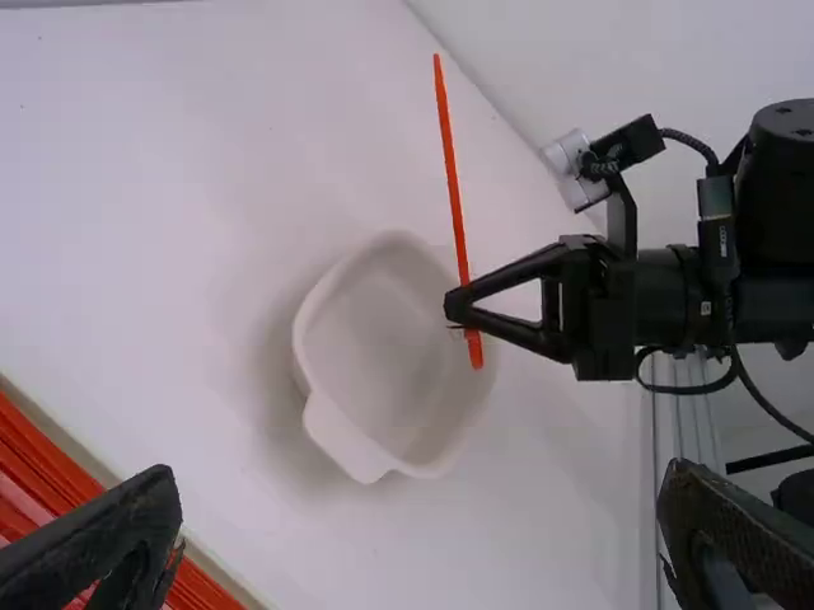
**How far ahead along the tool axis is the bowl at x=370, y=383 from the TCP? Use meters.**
Around 0.229 m.

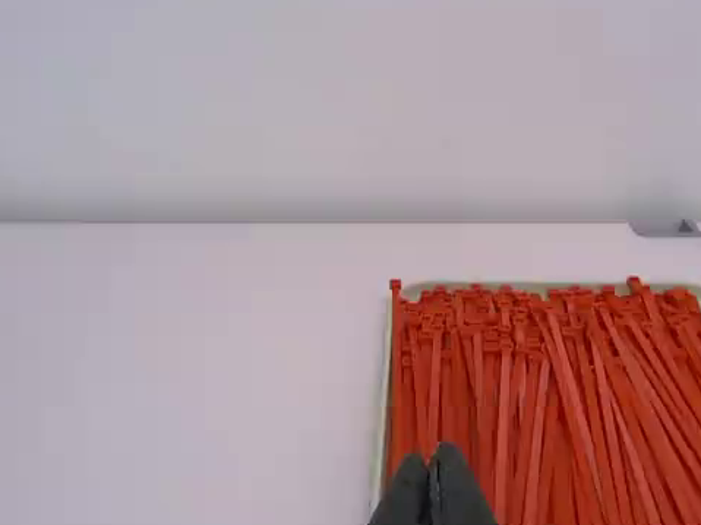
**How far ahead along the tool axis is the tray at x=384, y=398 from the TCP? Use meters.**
Around 0.210 m.

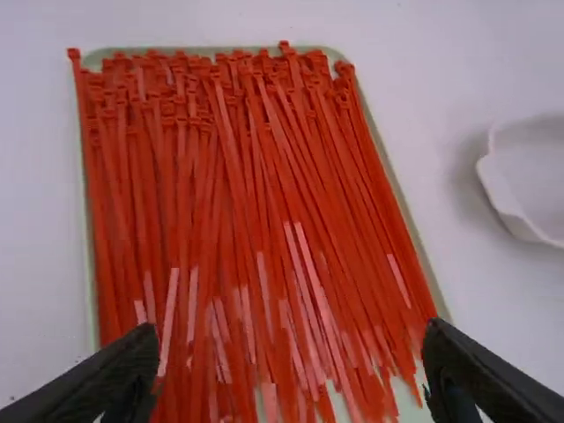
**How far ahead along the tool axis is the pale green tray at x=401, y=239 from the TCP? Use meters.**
Around 0.190 m.

